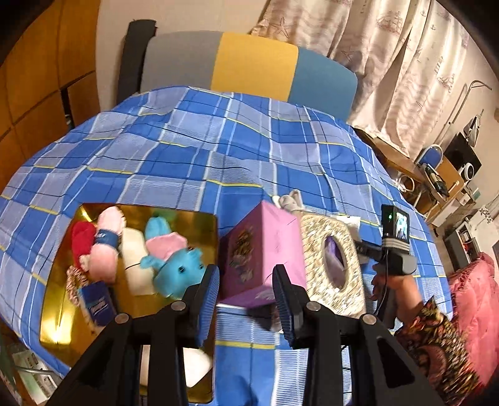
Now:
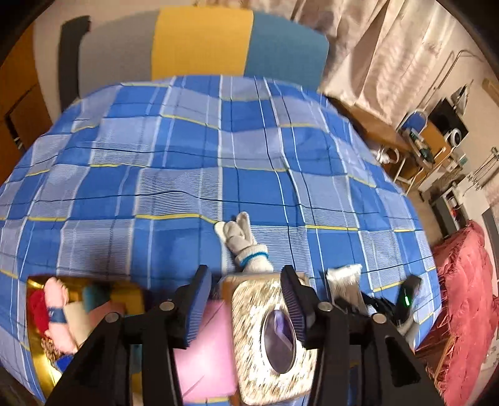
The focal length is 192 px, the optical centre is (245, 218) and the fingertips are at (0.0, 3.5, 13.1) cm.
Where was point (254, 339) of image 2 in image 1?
[318, 253]
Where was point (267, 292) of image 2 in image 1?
[324, 222]
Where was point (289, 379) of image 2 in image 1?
[345, 297]
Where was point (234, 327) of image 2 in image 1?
[302, 239]
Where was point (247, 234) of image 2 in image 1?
[299, 203]
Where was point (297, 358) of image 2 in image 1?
[350, 280]
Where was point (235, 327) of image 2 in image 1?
[303, 239]
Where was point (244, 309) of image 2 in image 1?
[309, 229]
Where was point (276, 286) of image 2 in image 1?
[330, 221]
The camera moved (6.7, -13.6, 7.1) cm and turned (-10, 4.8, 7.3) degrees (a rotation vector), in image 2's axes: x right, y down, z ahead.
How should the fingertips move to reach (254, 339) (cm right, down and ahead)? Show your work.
In image 1: (318, 253)
Lens distortion: too large to triangulate
Depth by eye ≈ 17.4 cm
Right of the camera ≈ 1.0 cm
Down from the camera ≈ 12.8 cm
Offset = (right, down, depth) - fingertips = (1.0, 12.8, 17.4) - (0.0, 3.5, 13.1) = (1.0, 9.3, 4.3) cm
Between the fingers? no
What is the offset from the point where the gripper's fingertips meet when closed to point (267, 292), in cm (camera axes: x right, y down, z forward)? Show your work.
In image 1: (324, 222)
Lens distortion: small
Corrected for the turn = (324, 222) rotated by (10, -4.8, -7.3) degrees = (305, 180)
Disparity in y = 180 - 292 = -112 px
Pixels from centre = 180 - 218 = -38 px
Depth = (focal length * move down - pixels from centre * move ahead) / disparity = (192 * (-13.6) - (-38) * 7.1) / (-112) = (-2611.2 - (-269.8)) / (-112) = -2341.4 / (-112) = 20.9 cm
Right of the camera ≈ 2.6 cm
Down from the camera ≈ 8.5 cm
Offset = (right, down, depth) - fingertips = (2.6, 8.5, 20.9) - (0.0, 3.5, 13.1) = (2.6, 5.0, 7.8) cm
Between the fingers? no
